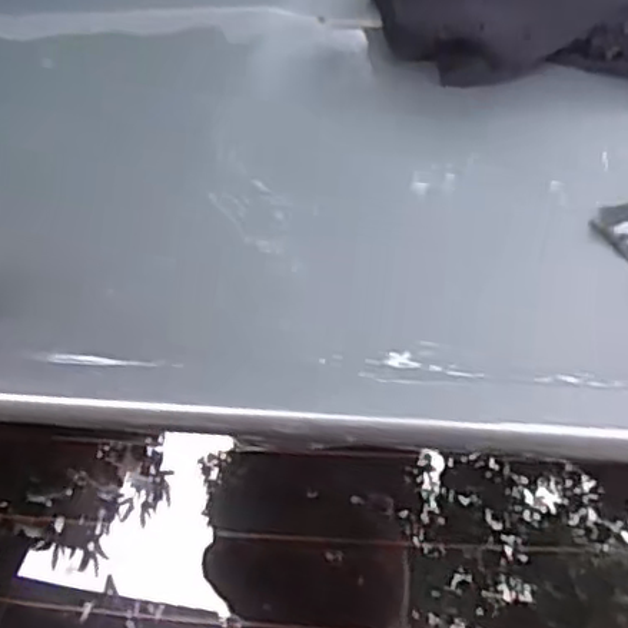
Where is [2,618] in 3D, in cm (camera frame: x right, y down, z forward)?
(-12.0, 11.7, 31.6)

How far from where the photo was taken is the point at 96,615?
314mm

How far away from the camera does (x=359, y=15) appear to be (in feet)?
1.037

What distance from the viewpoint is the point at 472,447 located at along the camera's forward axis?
203mm

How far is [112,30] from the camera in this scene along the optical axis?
30.9 cm

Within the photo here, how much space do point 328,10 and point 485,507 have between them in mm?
194

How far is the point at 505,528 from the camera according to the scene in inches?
12.63

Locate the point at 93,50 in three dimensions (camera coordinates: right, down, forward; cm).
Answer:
(-8.2, -9.8, 29.5)

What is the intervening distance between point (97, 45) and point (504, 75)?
0.146 m

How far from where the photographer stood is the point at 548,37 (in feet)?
0.914

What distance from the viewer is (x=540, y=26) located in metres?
0.278

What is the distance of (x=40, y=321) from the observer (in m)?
0.224

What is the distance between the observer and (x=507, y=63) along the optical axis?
278mm

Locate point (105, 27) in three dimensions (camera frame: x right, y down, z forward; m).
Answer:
(-0.081, -0.112, 0.310)
